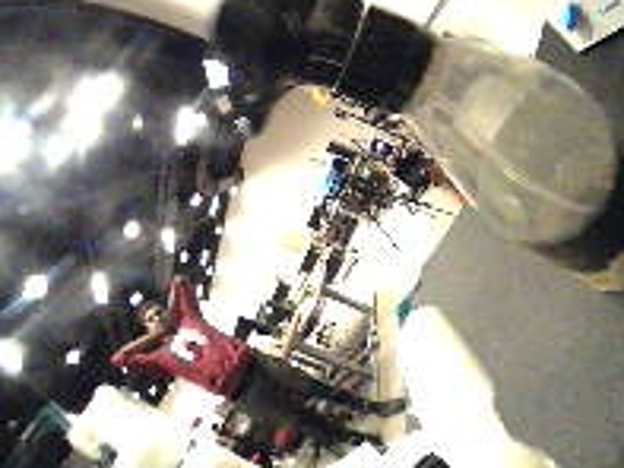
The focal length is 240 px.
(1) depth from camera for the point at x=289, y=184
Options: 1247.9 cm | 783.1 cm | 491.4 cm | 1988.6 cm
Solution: 491.4 cm
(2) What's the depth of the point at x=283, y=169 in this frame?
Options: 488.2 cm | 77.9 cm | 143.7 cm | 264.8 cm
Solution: 488.2 cm
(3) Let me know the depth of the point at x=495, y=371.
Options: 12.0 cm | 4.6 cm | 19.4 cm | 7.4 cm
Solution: 19.4 cm
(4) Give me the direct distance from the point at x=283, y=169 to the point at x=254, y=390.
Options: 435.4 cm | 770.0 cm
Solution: 435.4 cm
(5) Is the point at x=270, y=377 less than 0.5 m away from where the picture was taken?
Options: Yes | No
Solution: No
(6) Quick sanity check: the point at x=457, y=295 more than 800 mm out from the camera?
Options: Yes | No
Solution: No
